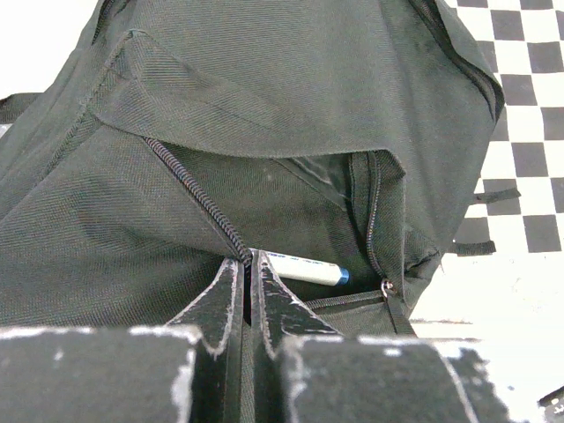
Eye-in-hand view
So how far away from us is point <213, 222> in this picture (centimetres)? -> 15.3 centimeters
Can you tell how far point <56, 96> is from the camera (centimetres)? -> 20.7 centimeters
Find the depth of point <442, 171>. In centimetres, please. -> 26.4 centimeters
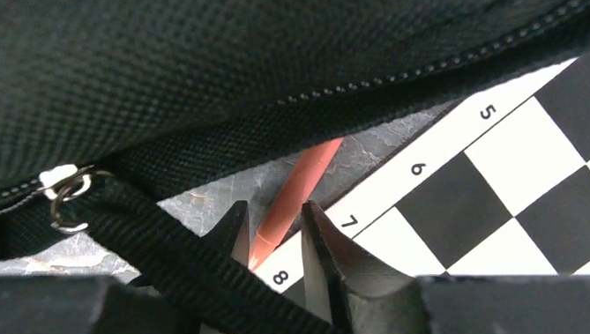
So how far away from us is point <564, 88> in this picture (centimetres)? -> 16.3 centimeters
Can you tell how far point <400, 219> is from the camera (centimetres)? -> 16.4 centimeters
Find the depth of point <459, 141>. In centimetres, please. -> 16.3 centimeters
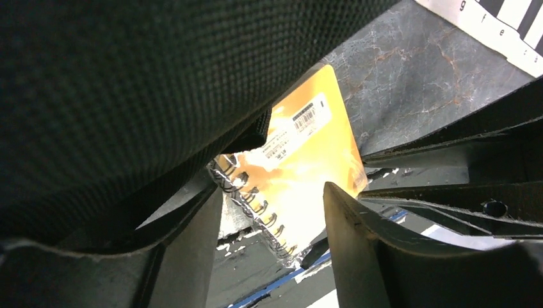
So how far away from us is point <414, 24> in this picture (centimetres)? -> 17.9 centimeters
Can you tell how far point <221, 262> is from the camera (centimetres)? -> 17.5 centimeters
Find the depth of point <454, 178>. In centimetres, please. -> 29.9 centimeters
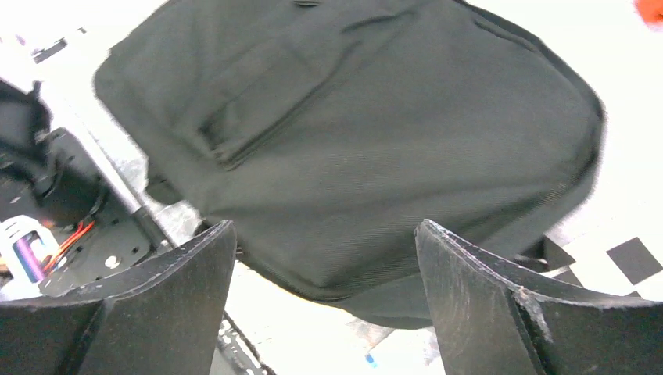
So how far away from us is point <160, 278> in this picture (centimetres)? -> 8.3 centimeters
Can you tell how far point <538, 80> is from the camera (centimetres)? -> 25.6 centimeters
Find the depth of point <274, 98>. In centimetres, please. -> 25.2 centimeters
